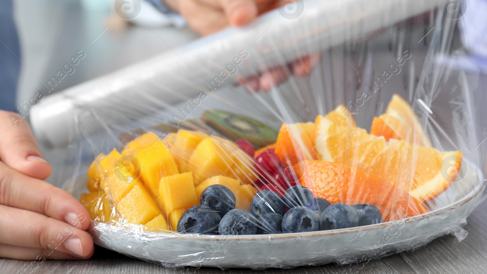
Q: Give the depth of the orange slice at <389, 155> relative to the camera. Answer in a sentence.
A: The camera is separated from the orange slice at <389, 155> by 14.9 inches.
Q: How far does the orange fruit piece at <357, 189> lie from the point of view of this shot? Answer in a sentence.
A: Seen from the camera, the orange fruit piece at <357, 189> lies at a depth of 14.0 inches.
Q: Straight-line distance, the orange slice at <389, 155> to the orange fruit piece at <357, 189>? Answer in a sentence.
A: In the real scene, the orange slice at <389, 155> and the orange fruit piece at <357, 189> are separated by 1.4 inches, point to point.
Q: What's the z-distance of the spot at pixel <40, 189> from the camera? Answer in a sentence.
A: The spot at pixel <40, 189> is at a depth of 14.8 inches.
